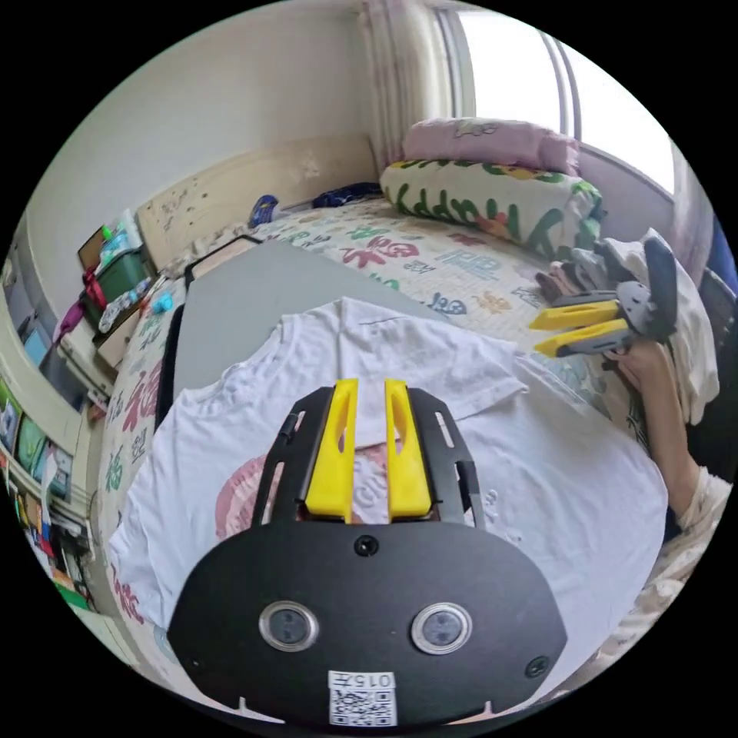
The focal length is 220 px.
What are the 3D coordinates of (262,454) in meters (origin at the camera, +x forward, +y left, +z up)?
(0.432, 0.243, -0.174)

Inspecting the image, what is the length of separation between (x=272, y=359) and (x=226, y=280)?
105.0 centimetres

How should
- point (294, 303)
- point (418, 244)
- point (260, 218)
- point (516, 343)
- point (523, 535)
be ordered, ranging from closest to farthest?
point (523, 535) < point (516, 343) < point (294, 303) < point (418, 244) < point (260, 218)

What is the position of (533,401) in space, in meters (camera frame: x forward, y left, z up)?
(0.428, -0.384, -0.059)

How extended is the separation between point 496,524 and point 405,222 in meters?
1.932

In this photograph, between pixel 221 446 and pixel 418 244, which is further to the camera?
pixel 418 244

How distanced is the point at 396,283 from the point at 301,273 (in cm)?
50.1

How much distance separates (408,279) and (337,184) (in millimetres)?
3425

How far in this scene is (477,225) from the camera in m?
1.247

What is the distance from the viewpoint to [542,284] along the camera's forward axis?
27.62 inches

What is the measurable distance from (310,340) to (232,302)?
656 millimetres

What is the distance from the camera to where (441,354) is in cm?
54.3

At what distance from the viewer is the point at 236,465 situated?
1.374 ft

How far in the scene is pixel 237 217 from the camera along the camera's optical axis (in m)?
2.252

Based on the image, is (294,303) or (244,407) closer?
(244,407)

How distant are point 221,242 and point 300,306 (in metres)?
2.381

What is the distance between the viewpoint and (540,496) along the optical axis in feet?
0.994

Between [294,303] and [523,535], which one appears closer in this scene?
[523,535]

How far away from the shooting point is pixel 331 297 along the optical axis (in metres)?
0.781

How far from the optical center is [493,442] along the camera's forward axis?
387 millimetres

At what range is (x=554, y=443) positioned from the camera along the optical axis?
0.360 meters

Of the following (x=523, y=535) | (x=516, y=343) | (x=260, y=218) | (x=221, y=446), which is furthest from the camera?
(x=260, y=218)

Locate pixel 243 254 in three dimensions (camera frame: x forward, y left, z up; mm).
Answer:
(1532, 1123, 1071)
